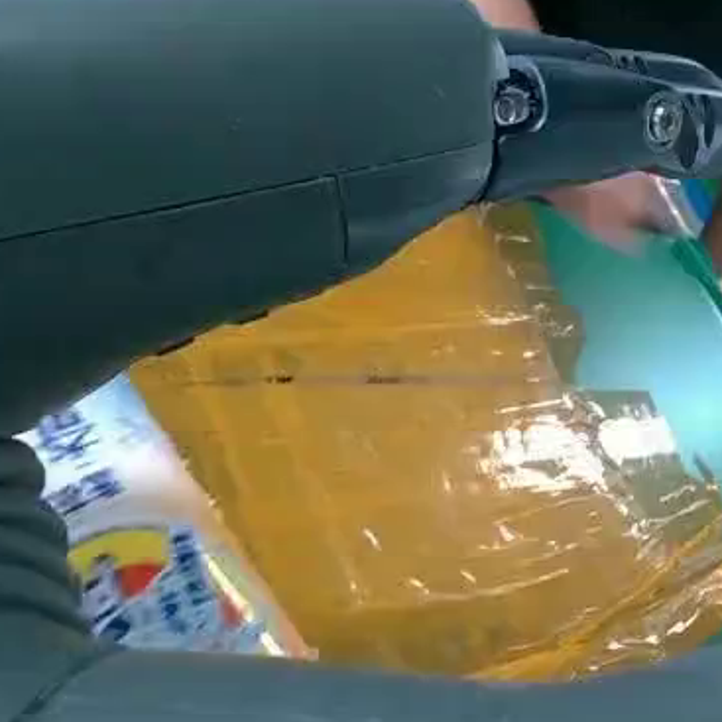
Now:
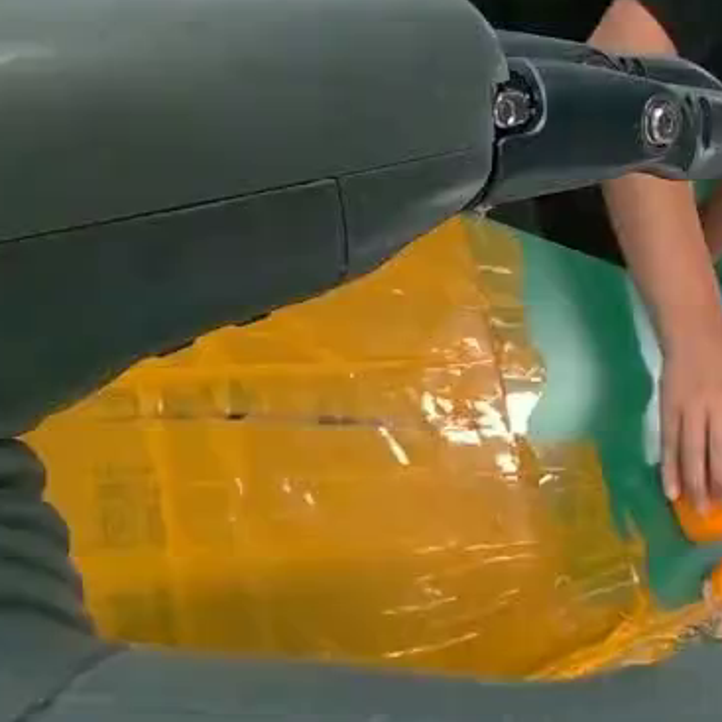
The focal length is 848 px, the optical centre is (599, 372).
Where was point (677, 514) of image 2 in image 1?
out of view
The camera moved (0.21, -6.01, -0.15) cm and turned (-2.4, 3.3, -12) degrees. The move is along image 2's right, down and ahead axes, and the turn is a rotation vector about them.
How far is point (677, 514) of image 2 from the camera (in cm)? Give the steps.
In image 1: out of view, so can't triangulate
Depth by eye ≈ 70.2 cm
